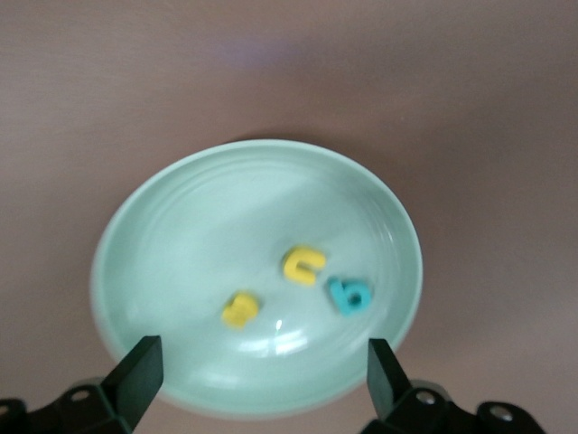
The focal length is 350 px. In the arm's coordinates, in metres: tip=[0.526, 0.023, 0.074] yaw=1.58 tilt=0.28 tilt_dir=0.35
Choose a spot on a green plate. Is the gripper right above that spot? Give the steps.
Green plate: at (258, 271)
Going straight down, the gripper lands at: (263, 268)
Error right in the image ≈ -0.003 m
Error up in the image ≈ -0.002 m
Image right, in the arm's axes = (cos(yaw), sin(yaw)) = (cos(1.58), sin(1.58)) = (-0.009, 1.000)
Image up, in the arm's axes = (-sin(yaw), cos(yaw)) = (-1.000, -0.009)
Move = error right · image right + error up · image up = -0.003 · (-0.009, 1.000) + (-0.002) · (-1.000, -0.009) = (0.002, -0.003) m
Target = tip + move = (0.526, 0.023) + (0.002, -0.003) = (0.528, 0.020) m
Length of the move = √(0.002² + (-0.003)²) = 0.004 m
Lined up (within 0.02 m)? 0.004 < 0.02, so yes
